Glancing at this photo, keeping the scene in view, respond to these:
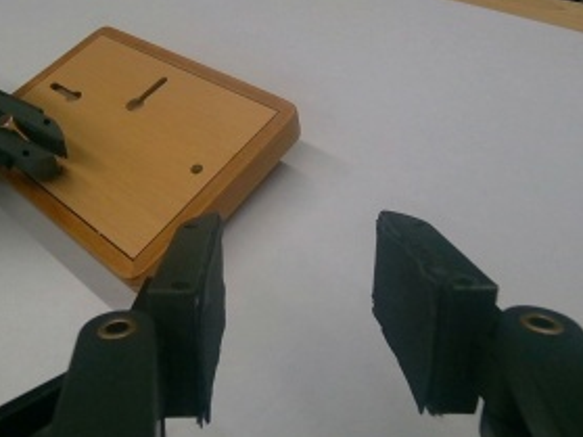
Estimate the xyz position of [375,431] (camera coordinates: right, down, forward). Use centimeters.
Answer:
(3.0, 7.8, 16.8)

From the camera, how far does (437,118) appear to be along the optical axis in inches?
11.19

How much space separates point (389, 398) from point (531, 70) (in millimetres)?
253

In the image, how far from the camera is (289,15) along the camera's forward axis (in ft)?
1.234

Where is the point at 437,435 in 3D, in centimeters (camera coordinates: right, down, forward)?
(5.2, 7.8, 16.7)

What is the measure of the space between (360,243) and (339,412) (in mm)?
80

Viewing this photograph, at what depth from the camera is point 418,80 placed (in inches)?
12.25

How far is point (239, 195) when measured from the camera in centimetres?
22.7

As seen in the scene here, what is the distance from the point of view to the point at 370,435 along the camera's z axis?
0.548 ft

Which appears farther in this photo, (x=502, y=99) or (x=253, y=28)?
(x=253, y=28)

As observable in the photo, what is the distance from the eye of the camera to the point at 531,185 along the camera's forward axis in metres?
0.246

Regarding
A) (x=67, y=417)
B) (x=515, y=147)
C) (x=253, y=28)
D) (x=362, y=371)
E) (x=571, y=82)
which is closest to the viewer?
(x=67, y=417)

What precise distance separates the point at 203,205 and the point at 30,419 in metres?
0.152

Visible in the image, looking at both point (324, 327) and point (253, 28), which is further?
point (253, 28)

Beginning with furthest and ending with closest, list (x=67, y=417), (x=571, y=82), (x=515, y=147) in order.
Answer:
1. (x=571, y=82)
2. (x=515, y=147)
3. (x=67, y=417)

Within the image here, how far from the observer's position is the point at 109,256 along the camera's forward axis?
19.4cm

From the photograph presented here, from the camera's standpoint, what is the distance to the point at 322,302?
20.3cm

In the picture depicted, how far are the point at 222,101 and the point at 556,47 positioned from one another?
0.249 metres

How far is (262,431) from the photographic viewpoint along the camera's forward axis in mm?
168

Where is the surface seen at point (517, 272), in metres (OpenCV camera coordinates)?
(0.101, 0.024, 0.211)

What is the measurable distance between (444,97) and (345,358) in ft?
0.628

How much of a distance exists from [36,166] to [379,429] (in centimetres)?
19.1

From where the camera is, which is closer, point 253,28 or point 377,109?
point 377,109
